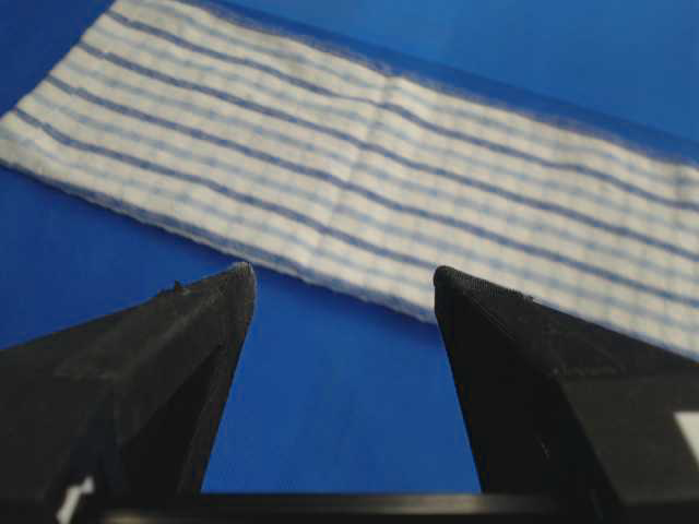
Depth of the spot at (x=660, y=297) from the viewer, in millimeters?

324 mm

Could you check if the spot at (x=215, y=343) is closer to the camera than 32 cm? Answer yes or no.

yes

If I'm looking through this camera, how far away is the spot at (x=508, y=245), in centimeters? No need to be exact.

33 cm

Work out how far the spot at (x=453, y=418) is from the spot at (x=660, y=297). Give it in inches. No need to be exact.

5 in

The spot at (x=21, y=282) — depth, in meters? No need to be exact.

0.30 m

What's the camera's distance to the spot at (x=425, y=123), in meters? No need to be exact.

0.36 m

